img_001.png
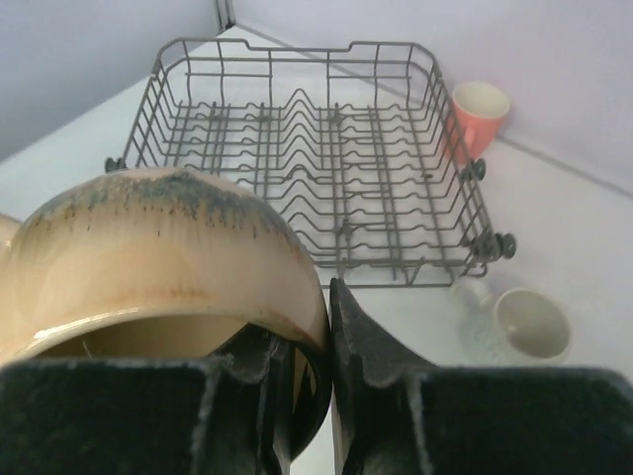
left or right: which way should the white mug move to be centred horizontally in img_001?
Left
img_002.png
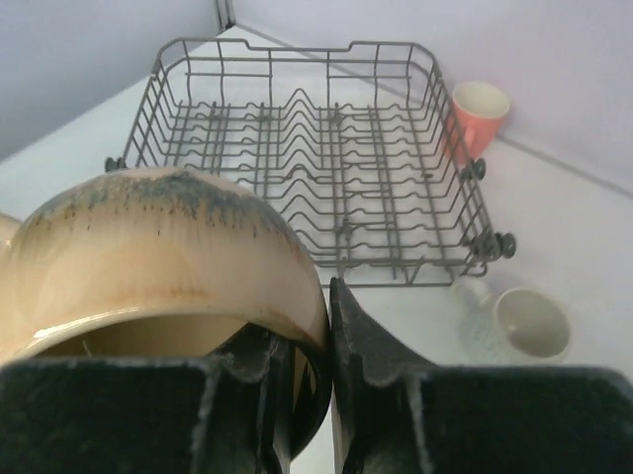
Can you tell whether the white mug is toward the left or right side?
Right
